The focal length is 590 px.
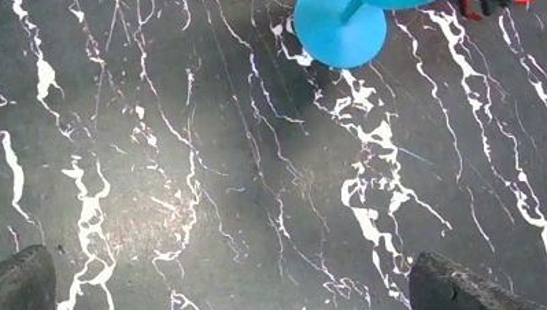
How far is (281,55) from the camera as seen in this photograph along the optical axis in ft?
1.497

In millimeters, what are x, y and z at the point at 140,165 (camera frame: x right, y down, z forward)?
(-92, 7, 406)

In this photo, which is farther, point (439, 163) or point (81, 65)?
point (439, 163)

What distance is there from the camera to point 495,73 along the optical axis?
1.654 feet

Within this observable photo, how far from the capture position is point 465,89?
492 millimetres

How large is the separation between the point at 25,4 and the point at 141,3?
0.082m

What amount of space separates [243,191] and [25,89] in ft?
0.542

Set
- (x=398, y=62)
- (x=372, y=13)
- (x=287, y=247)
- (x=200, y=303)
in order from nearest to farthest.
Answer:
(x=200, y=303)
(x=287, y=247)
(x=372, y=13)
(x=398, y=62)

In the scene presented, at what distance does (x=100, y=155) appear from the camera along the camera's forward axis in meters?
0.400

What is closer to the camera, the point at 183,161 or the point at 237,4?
the point at 183,161

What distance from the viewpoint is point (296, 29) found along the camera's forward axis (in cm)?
45.7

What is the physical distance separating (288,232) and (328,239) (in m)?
0.030

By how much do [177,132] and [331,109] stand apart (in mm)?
119

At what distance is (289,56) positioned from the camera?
18.02 inches

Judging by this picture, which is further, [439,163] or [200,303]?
[439,163]

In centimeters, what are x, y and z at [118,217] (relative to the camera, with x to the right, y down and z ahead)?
(-10.5, 4.2, 39.3)

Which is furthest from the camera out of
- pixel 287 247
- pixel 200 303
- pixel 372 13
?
pixel 372 13

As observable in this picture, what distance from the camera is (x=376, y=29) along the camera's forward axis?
17.86 inches

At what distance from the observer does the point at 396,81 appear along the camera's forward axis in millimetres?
477

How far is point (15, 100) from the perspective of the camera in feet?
1.293

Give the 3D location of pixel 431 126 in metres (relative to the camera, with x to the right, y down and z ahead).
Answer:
(0.123, -0.021, 0.475)

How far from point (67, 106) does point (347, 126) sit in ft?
0.671

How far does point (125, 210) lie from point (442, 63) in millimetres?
278
